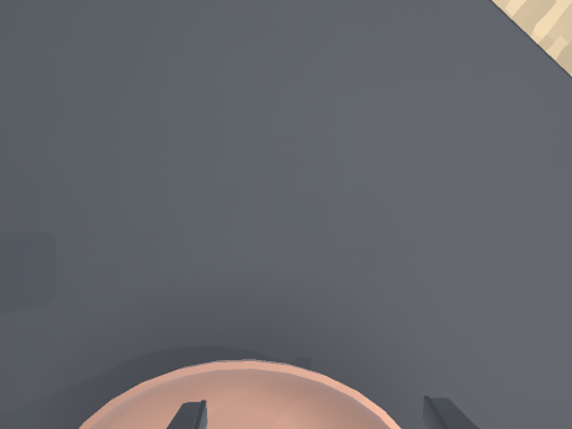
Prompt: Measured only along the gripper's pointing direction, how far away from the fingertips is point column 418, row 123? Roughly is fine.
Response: approx. 61mm

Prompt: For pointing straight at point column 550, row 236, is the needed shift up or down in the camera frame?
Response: up

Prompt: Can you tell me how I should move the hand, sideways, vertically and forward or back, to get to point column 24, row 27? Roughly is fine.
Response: left by 104mm, up by 117mm, forward by 54mm

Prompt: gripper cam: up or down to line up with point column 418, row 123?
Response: up

